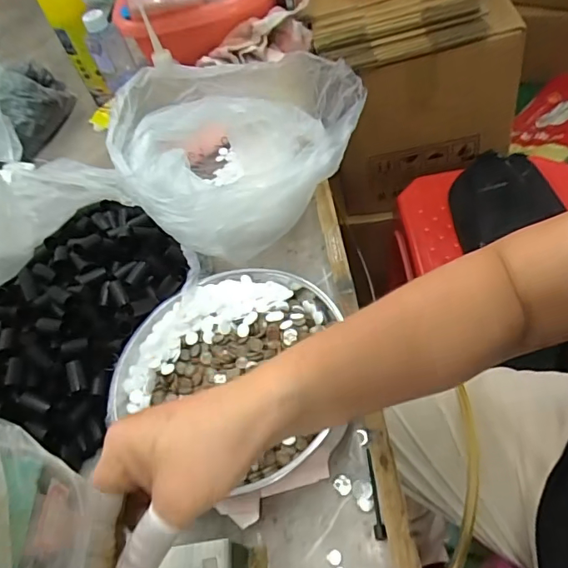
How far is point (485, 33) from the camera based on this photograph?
74.0 centimetres

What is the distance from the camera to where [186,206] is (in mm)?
502

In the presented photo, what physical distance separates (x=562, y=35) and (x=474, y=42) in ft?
2.74

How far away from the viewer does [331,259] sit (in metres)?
0.54

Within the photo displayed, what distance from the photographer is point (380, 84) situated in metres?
0.77

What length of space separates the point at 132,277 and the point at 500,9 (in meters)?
0.65

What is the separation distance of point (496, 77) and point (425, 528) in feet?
2.29

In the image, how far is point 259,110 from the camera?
0.58m

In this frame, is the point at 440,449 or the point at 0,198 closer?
the point at 0,198

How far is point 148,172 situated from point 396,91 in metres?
0.46

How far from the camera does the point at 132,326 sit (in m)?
0.51

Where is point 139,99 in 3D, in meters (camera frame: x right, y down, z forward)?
(-0.162, -0.207, 0.554)

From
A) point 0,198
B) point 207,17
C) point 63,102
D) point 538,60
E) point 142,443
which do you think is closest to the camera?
point 142,443

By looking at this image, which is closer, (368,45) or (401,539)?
(401,539)

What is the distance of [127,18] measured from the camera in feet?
2.48

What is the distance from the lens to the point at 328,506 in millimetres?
402

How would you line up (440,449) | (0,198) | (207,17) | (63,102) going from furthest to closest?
(63,102)
(207,17)
(440,449)
(0,198)

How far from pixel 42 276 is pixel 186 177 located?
192 mm

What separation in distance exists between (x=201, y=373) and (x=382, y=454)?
18.6 centimetres

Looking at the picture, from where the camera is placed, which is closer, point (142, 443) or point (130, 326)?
point (142, 443)

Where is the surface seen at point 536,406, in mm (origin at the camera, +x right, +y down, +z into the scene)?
(243, 118, 474)

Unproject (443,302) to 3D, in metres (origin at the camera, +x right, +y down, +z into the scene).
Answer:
(0.104, 0.012, 0.322)

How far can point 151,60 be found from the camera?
2.581ft
